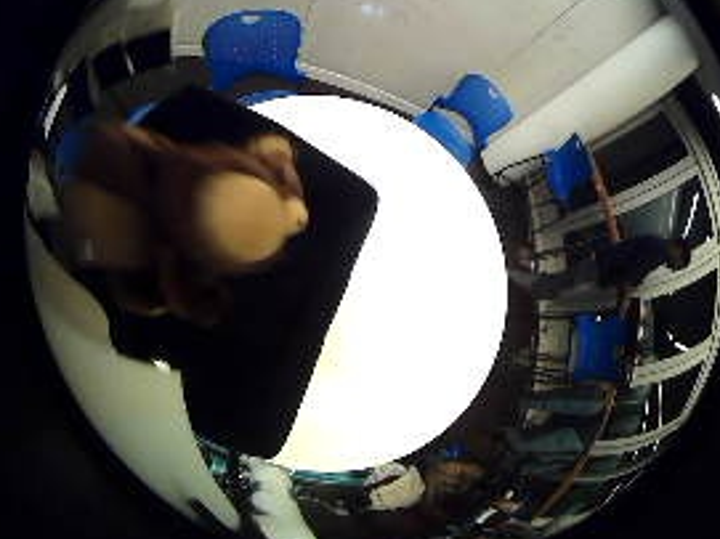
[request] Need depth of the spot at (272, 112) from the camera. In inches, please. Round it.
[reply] 16 inches
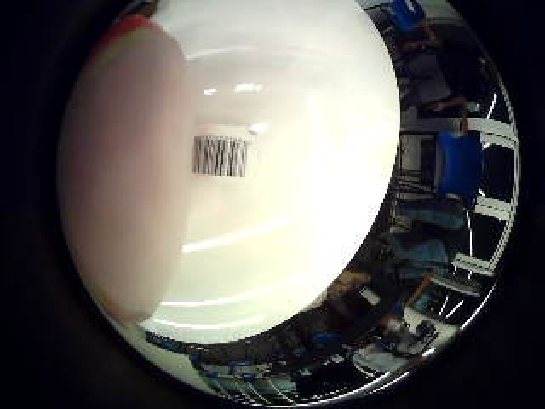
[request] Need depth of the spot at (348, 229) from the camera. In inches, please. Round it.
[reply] 5 inches
